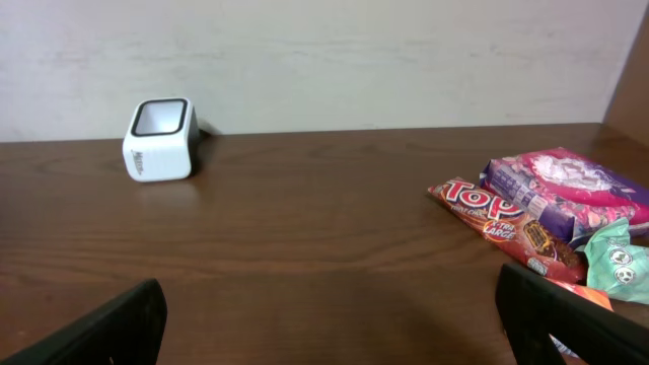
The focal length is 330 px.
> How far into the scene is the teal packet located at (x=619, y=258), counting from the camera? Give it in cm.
26.9
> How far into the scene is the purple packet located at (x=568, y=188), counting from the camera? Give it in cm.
33.2
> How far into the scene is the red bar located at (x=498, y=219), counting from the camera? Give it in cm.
34.3
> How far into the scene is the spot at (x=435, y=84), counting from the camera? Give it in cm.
57.6
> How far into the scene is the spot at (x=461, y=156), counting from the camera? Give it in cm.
51.7
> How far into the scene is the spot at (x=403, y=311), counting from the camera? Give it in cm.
27.9
